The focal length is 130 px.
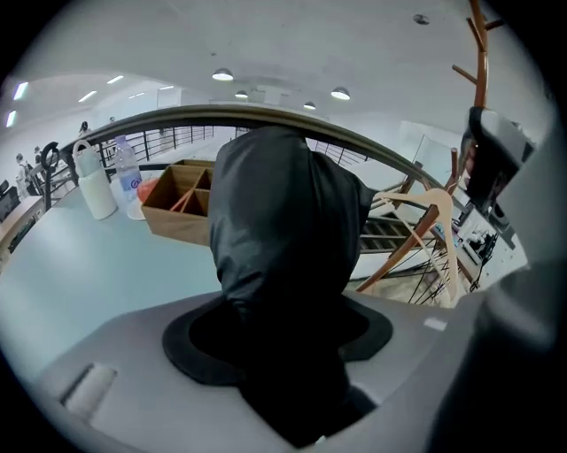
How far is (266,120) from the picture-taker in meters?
0.387

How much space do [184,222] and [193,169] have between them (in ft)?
0.428

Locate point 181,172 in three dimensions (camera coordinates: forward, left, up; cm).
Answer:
(25.4, 22.7, 11.9)

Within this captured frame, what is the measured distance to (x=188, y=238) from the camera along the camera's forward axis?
9.22 inches

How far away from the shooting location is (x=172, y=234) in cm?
23.0

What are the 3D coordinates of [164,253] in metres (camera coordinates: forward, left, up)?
(0.205, 0.221, -0.057)

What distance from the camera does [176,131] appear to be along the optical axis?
3.159 m

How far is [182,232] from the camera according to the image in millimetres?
225

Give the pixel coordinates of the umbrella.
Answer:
[283,231]

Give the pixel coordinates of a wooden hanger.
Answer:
(424,239)

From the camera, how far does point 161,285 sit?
16.1cm

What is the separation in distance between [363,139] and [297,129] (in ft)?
0.917

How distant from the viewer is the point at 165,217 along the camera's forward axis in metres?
0.204

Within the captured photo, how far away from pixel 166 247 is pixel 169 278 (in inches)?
2.96

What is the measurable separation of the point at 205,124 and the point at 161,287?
530 mm

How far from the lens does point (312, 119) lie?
401 millimetres
